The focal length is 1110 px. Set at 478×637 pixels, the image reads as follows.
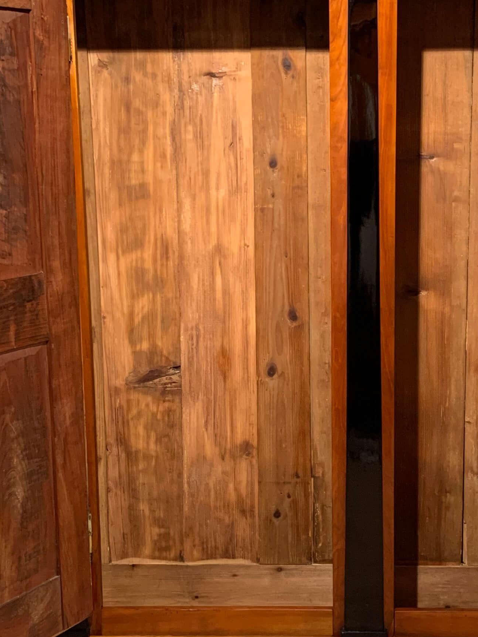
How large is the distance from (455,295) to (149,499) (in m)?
1.03

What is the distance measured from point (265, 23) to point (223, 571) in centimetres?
153

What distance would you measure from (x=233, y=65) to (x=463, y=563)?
1.52 m

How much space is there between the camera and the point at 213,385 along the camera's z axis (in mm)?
3123

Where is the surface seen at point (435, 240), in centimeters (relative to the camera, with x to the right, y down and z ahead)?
(53, -21, 298)

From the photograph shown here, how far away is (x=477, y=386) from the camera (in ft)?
9.88

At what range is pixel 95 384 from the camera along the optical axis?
3090 millimetres

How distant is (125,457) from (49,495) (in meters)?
0.42

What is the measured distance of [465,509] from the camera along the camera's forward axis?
3091 mm

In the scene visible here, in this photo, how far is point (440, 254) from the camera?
298 centimetres

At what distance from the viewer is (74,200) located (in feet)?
9.01

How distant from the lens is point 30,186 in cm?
264

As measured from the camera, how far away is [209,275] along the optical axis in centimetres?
308

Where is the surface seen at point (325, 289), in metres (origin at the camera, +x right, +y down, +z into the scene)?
(0.24, -0.08, 3.09)

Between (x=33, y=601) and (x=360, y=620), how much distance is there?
2.65ft

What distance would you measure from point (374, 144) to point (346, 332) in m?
0.45

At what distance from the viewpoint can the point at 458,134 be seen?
2938 mm

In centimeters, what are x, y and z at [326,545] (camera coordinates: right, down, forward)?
(26, 66, 321)
